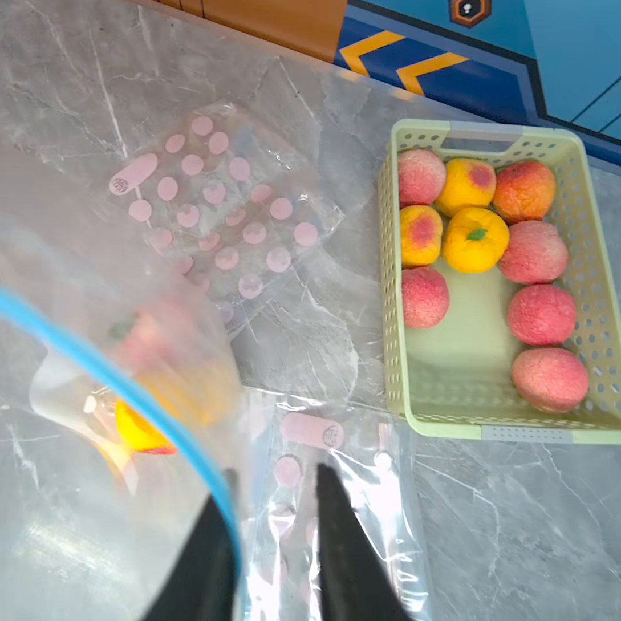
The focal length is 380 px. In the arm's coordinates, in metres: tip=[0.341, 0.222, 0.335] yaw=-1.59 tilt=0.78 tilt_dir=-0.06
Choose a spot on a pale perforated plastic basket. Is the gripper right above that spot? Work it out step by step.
Pale perforated plastic basket: at (450, 389)
Going straight down, the gripper lands at: (266, 427)
Offset right in the image ≈ 0.198 m
Offset up in the image ≈ 0.037 m
Image right, in the arm's axes = (cos(yaw), sin(yaw)) = (cos(-1.59), sin(-1.59)) = (-0.019, -1.000)
Image up, in the arm's axes = (-sin(yaw), cos(yaw)) = (1.000, -0.019)
Move = offset right × image right + offset up × image up = 0.198 × (-0.019, -1.000) + 0.037 × (1.000, -0.019) = (0.033, -0.199) m
New position = tip + move = (0.341, 0.222) + (0.033, -0.199) = (0.374, 0.023) m
Distance to move = √(0.033² + (-0.199)²) = 0.202 m
Lined up (within 0.02 m)? 0.202 ≥ 0.02, so no
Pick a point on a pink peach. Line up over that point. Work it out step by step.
Pink peach: at (420, 166)
Going straight down, the gripper lands at: (266, 427)
Offset right in the image ≈ 0.162 m
Offset up in the image ≈ 0.249 m
Image right, in the arm's axes = (cos(yaw), sin(yaw)) = (cos(-1.59), sin(-1.59)) = (-0.019, -1.000)
Image up, in the arm's axes = (-sin(yaw), cos(yaw)) = (1.000, -0.019)
Move = offset right × image right + offset up × image up = 0.162 × (-0.019, -1.000) + 0.249 × (1.000, -0.019) = (0.246, -0.167) m
New position = tip + move = (0.341, 0.222) + (0.246, -0.167) = (0.587, 0.055) m
Distance to move = √(0.246² + (-0.167)²) = 0.297 m
Lined up before moving (within 0.02 m)? 0.297 ≥ 0.02, so no
